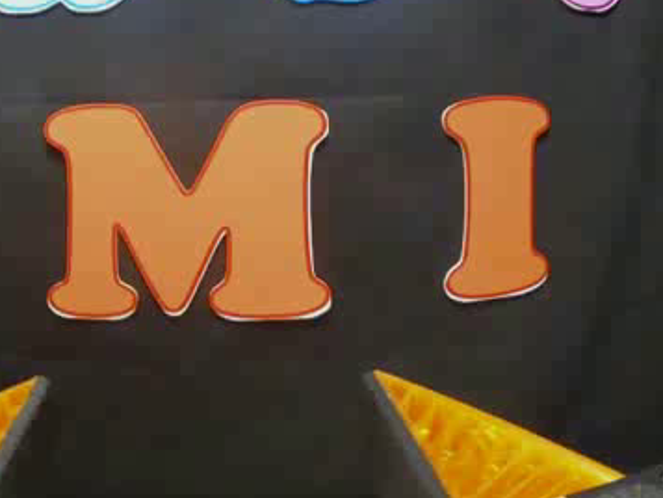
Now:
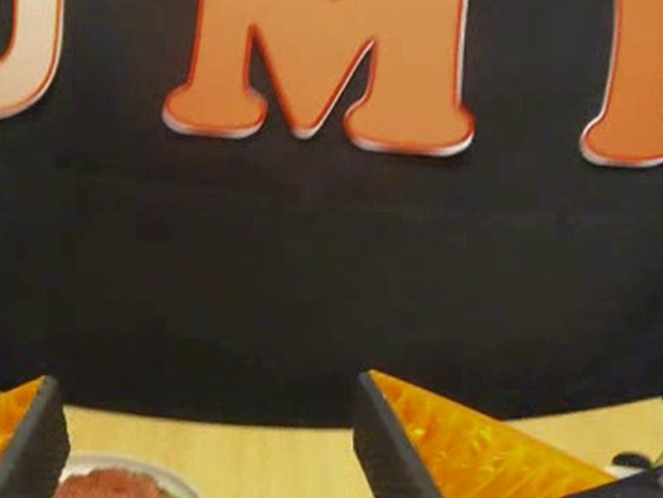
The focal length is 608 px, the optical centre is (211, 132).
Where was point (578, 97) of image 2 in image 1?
[435, 247]
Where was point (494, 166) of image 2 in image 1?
[357, 322]
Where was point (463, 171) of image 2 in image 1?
[327, 330]
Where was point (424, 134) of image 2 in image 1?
[284, 304]
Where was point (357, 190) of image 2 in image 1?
[231, 354]
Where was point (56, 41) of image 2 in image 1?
out of view
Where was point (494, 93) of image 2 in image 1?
[349, 257]
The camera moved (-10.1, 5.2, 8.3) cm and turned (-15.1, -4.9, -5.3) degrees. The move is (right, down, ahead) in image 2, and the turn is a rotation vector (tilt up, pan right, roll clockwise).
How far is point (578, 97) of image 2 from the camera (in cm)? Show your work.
Same point in image 1: (435, 247)
Lens distortion: too large to triangulate
Estimated depth ≈ 63.4 cm
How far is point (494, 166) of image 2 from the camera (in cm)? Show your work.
Same point in image 1: (357, 322)
Lens distortion: too large to triangulate
Estimated depth ≈ 66.3 cm
